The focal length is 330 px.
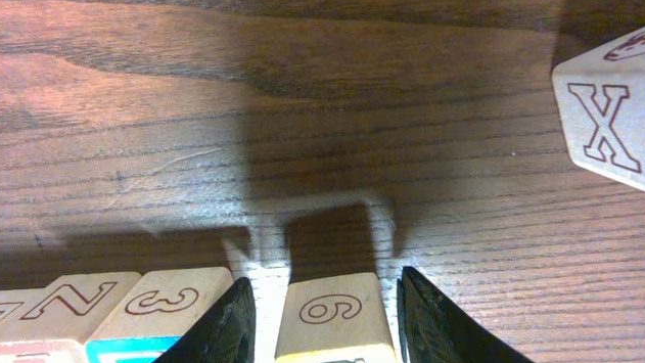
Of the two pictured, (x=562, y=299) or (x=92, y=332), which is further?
(x=562, y=299)

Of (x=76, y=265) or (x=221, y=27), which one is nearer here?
(x=221, y=27)

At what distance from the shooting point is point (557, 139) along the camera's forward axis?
0.308ft

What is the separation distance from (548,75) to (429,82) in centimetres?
3.2

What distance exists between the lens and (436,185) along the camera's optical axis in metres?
0.098

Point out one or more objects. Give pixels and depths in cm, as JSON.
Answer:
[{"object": "yellowish block", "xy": [331, 315], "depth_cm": 8.9}]

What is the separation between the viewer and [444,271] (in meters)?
0.107

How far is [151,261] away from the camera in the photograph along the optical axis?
0.354 ft

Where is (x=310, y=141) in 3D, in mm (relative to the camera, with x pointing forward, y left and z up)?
(95, 3, 11)

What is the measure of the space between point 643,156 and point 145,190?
12.6cm

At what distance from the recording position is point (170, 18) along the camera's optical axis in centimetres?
8.6

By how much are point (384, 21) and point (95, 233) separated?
10.8 cm

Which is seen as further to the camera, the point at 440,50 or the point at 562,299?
the point at 562,299

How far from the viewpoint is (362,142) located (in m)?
0.095

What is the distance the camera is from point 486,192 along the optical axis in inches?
3.89

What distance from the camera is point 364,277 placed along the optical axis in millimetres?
104

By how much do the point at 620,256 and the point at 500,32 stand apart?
80 millimetres

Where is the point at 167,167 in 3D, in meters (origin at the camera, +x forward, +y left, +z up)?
(0.098, 0.046, 0.004)
